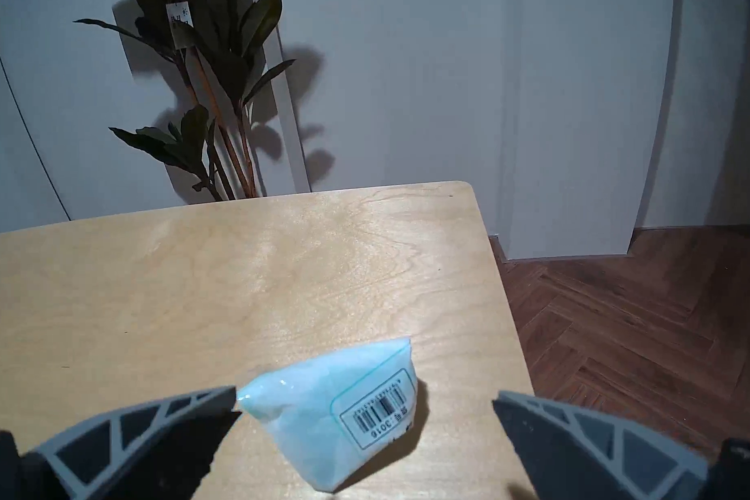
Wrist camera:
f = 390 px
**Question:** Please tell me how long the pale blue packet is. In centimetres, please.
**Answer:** 7.7 centimetres

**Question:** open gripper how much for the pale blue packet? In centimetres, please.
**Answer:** 5.2 centimetres

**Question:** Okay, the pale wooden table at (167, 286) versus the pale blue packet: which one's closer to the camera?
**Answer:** the pale blue packet

